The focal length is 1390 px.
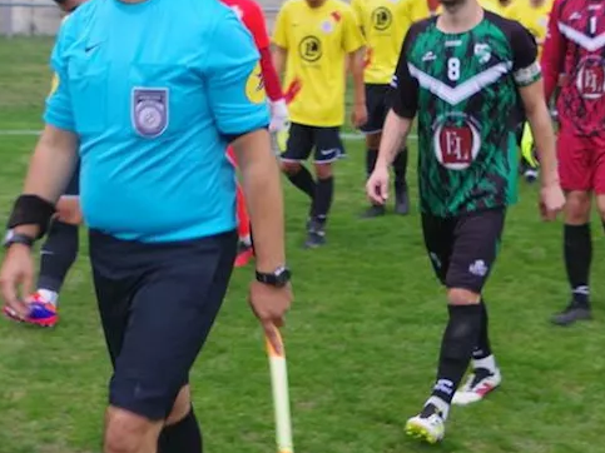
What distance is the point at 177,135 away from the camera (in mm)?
3918

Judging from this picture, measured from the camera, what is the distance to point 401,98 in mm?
6260

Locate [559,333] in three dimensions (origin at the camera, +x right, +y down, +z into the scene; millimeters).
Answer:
(1413, 589, 7662)

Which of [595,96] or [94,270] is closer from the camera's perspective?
[94,270]

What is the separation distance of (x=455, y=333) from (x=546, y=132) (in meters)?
0.97

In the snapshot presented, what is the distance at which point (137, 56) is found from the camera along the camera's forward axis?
3.87 metres

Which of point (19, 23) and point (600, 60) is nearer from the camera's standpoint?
point (600, 60)

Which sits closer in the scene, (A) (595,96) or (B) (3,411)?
(B) (3,411)

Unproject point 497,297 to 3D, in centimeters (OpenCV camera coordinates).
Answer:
(119, 43, 849)

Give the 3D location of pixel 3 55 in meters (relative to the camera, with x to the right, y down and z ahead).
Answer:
(-5.21, -2.98, 24.08)

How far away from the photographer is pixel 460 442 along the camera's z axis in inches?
233

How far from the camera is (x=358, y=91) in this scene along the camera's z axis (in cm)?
1051

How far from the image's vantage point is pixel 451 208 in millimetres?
6043

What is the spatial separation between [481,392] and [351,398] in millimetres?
608

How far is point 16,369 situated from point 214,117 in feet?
10.8

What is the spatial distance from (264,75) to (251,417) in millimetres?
3129

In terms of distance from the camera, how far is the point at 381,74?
11.3 m

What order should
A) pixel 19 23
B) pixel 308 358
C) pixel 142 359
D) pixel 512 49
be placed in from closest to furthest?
1. pixel 142 359
2. pixel 512 49
3. pixel 308 358
4. pixel 19 23

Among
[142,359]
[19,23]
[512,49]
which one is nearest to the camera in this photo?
[142,359]

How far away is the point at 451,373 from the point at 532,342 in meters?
1.73

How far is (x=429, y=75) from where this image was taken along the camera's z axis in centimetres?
610

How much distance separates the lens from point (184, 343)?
3916 mm

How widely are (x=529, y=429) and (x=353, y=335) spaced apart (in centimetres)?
171
